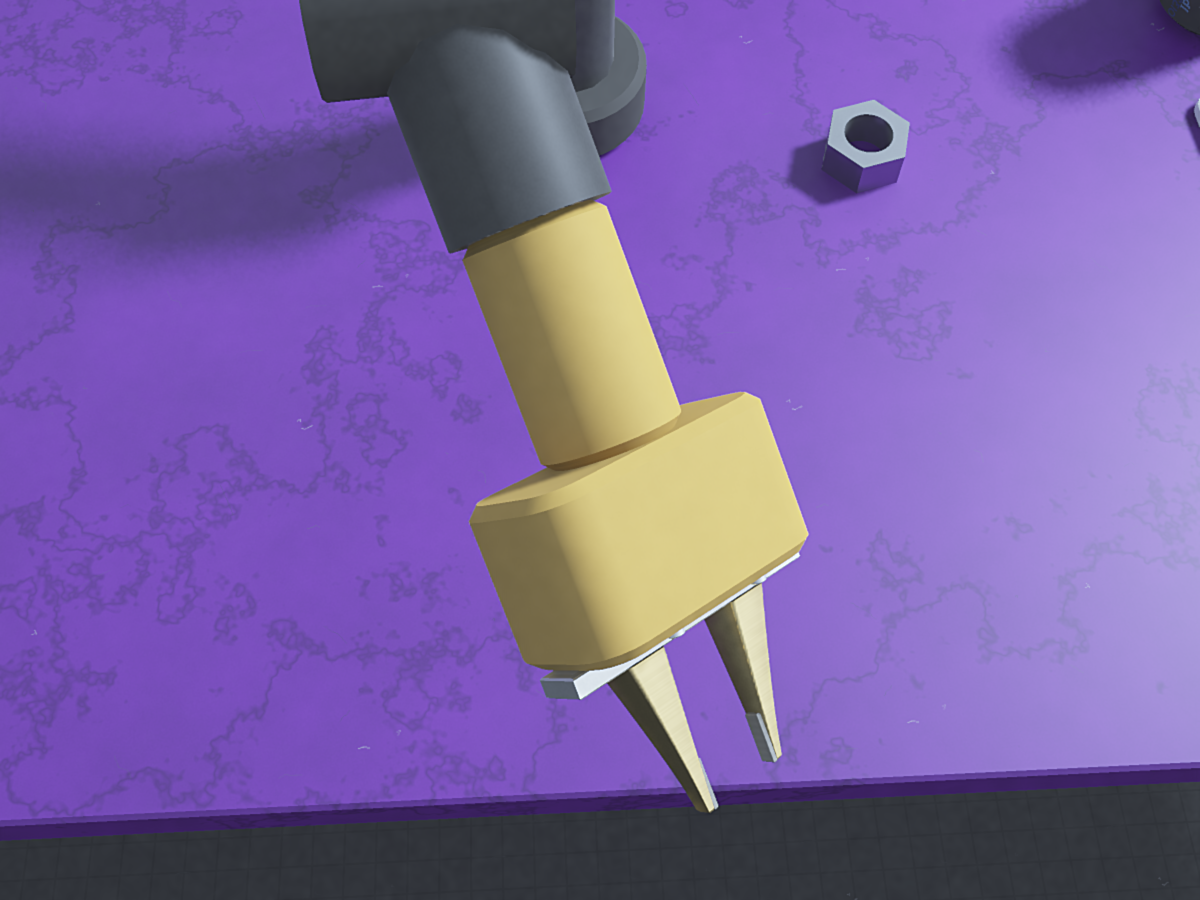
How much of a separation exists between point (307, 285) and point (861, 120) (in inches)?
11.38

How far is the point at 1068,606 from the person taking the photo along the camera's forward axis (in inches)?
22.87

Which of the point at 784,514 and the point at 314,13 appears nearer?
the point at 314,13

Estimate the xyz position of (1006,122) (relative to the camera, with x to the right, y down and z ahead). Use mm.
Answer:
(212, -171, 704)

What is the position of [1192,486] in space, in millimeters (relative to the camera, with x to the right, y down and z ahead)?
(267, 16, 608)

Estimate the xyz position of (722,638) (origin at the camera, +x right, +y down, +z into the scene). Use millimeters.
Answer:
(36, 55, 392)

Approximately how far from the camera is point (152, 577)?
0.583 metres

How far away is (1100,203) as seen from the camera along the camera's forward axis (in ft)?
2.232

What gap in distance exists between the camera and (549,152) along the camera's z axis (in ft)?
1.121

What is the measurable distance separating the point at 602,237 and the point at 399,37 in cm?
7.1

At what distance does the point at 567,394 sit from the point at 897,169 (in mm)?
380

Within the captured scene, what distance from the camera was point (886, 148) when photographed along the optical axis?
0.669m

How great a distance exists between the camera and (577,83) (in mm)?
659

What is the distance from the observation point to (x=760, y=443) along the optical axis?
37.5cm

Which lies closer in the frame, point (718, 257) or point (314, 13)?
point (314, 13)

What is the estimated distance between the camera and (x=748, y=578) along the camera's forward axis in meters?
0.367

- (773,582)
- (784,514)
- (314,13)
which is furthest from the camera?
(773,582)

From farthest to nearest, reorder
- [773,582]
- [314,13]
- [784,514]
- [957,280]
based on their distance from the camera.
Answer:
[957,280] > [773,582] > [784,514] > [314,13]

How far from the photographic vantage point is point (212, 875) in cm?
124.2

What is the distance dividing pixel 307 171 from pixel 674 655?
312 mm

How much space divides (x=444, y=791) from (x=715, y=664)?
12.3 centimetres

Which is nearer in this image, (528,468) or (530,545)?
(530,545)

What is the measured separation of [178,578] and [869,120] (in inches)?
15.79
